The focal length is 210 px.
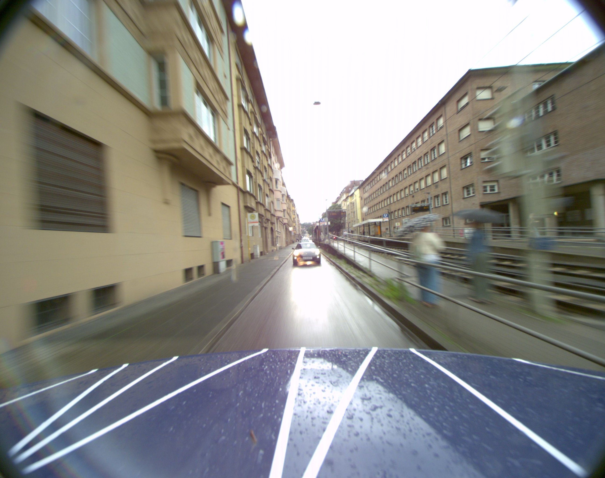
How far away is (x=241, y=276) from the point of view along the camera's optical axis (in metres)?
9.48

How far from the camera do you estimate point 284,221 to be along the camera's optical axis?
43.8 metres

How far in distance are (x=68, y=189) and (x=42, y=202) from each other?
528 millimetres

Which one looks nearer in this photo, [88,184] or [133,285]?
[88,184]

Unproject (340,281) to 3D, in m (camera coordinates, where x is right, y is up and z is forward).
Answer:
(1.40, -1.51, 8.08)

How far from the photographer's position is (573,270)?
745 centimetres

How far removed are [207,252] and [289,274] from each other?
379 centimetres

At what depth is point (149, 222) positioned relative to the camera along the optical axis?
19.5 ft

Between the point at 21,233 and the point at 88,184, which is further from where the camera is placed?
the point at 88,184

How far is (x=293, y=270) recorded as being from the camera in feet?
37.3

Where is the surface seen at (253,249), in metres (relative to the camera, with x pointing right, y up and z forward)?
(-4.09, -0.67, 17.47)

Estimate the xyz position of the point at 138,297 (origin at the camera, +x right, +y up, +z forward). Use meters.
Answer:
(-4.18, -1.41, 5.38)

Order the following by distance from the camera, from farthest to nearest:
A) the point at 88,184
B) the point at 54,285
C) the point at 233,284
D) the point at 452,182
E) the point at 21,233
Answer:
the point at 452,182, the point at 233,284, the point at 88,184, the point at 54,285, the point at 21,233

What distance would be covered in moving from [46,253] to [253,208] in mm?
13619

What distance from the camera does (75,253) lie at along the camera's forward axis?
13.0 ft

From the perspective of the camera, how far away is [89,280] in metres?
4.20

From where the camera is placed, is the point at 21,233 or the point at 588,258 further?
the point at 588,258

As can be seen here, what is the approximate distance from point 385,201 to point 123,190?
5010cm

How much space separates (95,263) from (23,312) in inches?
50.5

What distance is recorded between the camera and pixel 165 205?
21.5 feet

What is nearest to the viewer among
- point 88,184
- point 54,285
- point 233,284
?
point 54,285

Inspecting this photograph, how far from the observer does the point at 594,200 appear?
13.9 meters

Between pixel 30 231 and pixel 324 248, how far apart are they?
73.2 ft
